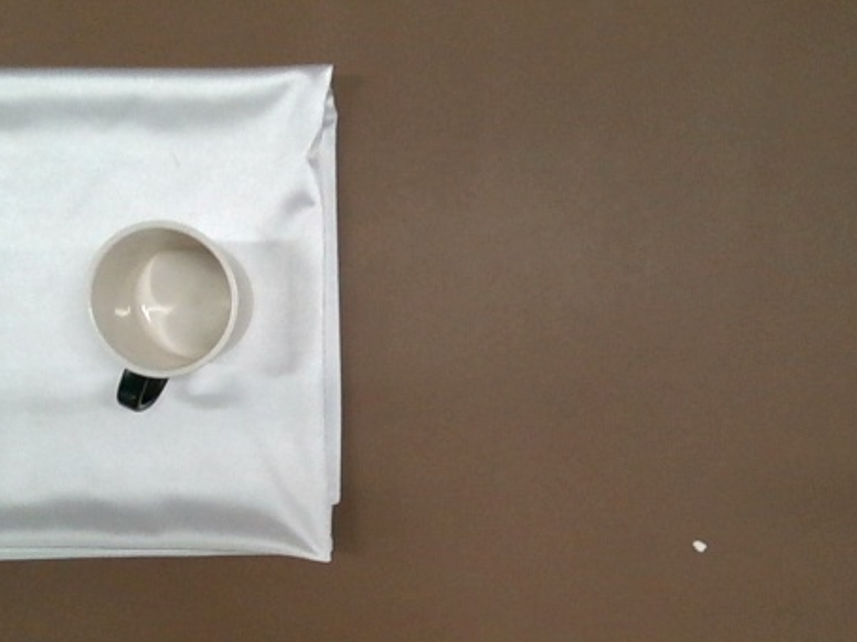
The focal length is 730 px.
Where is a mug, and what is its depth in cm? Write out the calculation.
Position in the image: (162, 287)
Opposite edges: (141, 222), (187, 372)
Span in pixels = sqrt((187 - 141)**2 + (372 - 222)**2) = 157 px
True span ~ 10.6 cm
Distance = focal length * true span / span in pixels = 730 * 10.6 / 157 = 49.3 cm
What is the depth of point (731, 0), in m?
0.499
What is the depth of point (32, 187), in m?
0.511
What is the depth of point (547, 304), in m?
0.529
